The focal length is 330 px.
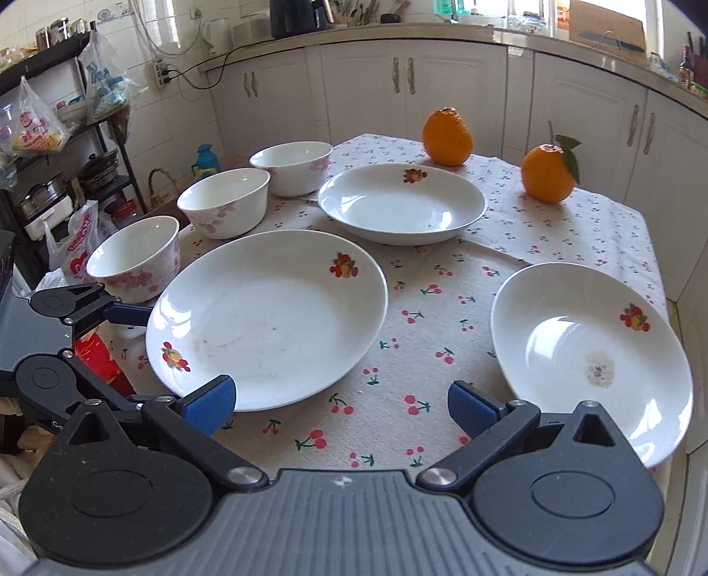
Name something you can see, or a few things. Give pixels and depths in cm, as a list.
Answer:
- shelf (111, 188): 112.1 cm

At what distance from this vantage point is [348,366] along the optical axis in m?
0.183

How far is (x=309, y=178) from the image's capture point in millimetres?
383

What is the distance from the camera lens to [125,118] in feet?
3.200

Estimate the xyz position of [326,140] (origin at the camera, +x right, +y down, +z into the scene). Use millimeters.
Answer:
(-76, -732, 1349)

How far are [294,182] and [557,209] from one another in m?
0.352

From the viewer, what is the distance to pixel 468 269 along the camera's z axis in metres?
0.285

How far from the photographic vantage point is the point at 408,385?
0.206 metres

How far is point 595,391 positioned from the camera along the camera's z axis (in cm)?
17.1

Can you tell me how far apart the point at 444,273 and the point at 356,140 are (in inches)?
16.65

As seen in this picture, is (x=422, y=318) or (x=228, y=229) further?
(x=228, y=229)

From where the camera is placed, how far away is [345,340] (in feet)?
0.742

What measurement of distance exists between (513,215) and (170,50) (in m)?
1.869

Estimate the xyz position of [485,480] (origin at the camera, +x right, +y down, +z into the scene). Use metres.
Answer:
(0.027, 0.034, 0.053)

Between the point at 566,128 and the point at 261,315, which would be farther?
the point at 566,128

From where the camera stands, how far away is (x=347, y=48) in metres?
0.986

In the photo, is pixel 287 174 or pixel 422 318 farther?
pixel 287 174

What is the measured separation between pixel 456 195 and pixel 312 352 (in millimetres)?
257
